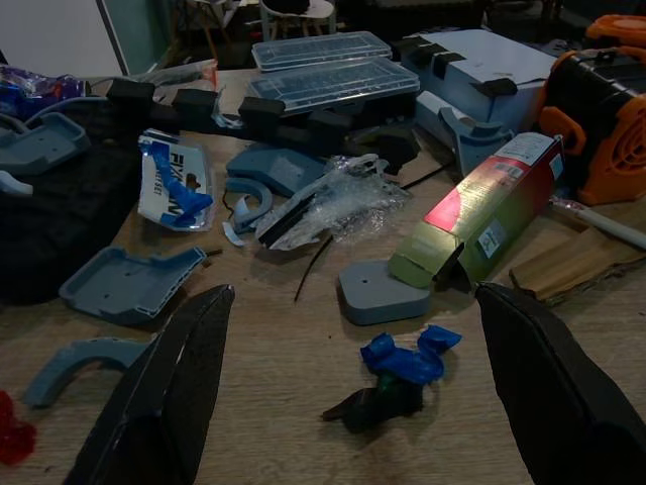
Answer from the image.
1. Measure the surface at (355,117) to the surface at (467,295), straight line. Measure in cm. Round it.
21 centimeters.
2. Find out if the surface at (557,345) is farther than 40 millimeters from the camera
Yes.
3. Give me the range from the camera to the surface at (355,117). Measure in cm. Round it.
38 centimeters.
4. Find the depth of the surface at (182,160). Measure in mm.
325 millimeters.
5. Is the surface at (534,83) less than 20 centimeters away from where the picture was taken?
No.
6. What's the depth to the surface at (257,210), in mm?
292 millimeters.
